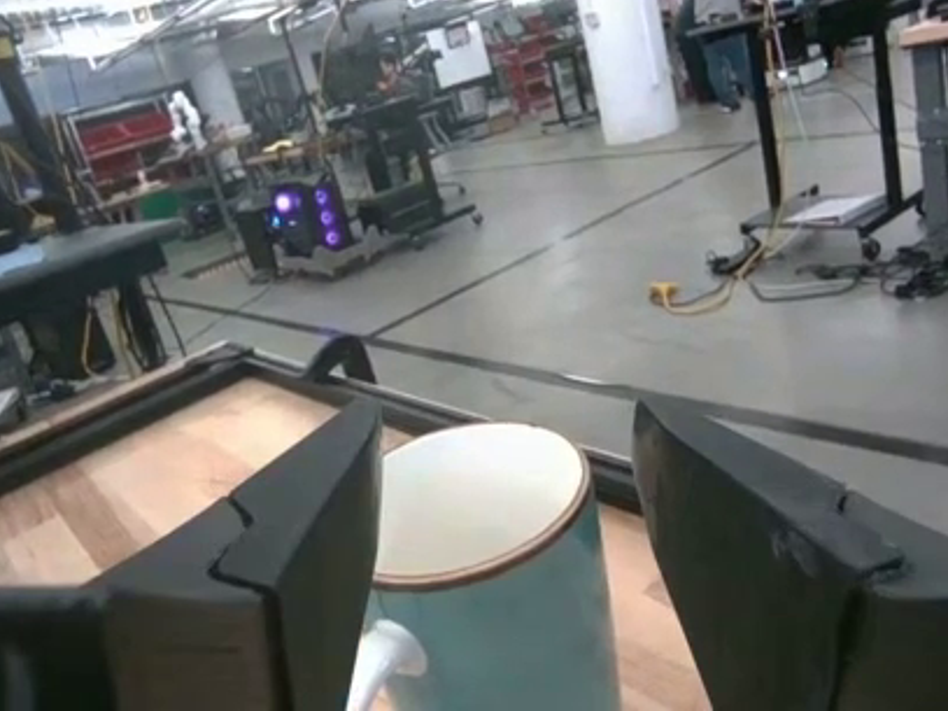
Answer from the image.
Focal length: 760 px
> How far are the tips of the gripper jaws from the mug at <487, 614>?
0.134 m
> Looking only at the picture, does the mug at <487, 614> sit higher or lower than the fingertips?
lower
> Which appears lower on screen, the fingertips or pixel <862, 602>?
pixel <862, 602>
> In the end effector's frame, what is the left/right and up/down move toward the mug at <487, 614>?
right: 0.004 m, then down: 0.109 m
